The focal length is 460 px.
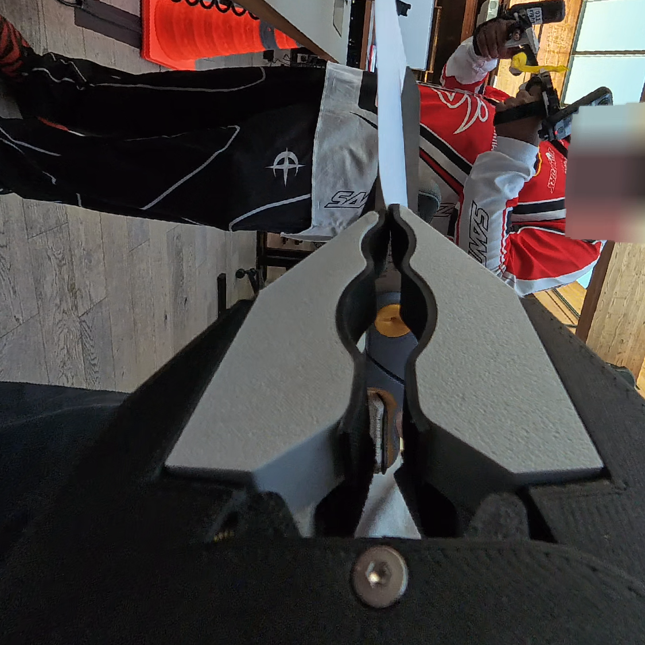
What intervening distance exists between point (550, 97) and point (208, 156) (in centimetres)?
61.7

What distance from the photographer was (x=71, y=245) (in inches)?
59.64

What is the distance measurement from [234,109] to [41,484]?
2.752ft

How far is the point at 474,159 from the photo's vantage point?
83.4cm

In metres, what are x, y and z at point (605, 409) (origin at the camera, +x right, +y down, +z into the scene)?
(0.045, 0.013, 0.069)

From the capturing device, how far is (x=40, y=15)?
1200 mm

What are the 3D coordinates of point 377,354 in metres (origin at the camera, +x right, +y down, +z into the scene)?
(0.032, 0.015, 0.250)

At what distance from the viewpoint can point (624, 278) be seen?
3451mm

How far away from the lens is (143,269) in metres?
1.997

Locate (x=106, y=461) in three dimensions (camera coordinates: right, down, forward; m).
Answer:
(-0.030, 0.018, 0.075)

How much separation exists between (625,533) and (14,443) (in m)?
0.388

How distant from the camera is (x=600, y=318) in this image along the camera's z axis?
3636 mm

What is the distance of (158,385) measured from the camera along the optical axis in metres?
0.085

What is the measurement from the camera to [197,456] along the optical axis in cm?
7.4

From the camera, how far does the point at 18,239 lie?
1.296m
